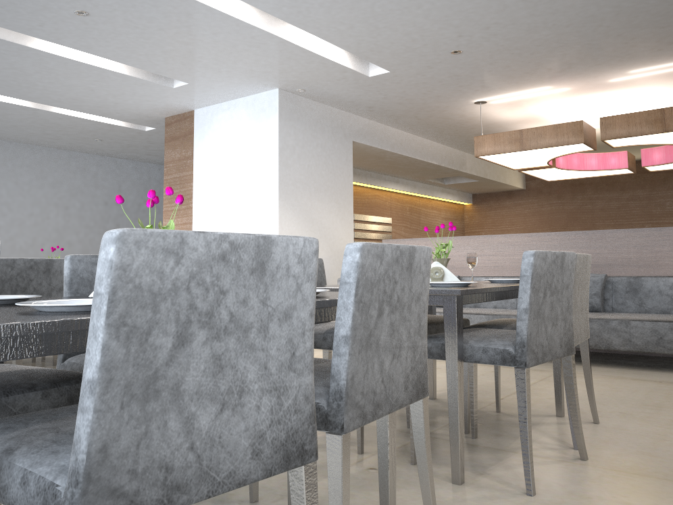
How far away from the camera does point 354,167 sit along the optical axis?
341 inches

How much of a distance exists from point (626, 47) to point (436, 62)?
5.09 feet

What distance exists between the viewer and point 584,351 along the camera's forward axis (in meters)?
2.74

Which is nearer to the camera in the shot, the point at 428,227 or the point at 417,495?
the point at 417,495

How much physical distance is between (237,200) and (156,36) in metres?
2.05

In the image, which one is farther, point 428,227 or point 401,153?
point 428,227

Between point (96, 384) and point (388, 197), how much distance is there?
9.19 metres

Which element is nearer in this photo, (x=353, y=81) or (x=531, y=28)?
(x=531, y=28)

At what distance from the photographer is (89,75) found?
5.40 metres

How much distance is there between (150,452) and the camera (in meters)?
0.81

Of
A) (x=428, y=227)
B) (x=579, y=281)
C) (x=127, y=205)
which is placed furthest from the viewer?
(x=428, y=227)

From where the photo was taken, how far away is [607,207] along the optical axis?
1043cm

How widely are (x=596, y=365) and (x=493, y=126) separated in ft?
13.2

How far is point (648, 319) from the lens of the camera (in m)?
4.09

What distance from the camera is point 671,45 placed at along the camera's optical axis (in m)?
4.77

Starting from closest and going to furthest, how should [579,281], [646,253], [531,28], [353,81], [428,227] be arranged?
[579,281], [531,28], [646,253], [353,81], [428,227]

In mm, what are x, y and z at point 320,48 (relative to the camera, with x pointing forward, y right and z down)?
(4933, -134, -1723)

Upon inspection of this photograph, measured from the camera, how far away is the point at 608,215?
1043cm

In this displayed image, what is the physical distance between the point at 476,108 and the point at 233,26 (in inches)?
131

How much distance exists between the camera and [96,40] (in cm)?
457

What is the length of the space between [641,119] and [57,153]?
7.66m

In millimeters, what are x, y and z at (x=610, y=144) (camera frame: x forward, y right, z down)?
(5838, 2715, -1070)

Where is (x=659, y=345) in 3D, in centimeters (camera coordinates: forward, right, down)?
(400, 213, 61)
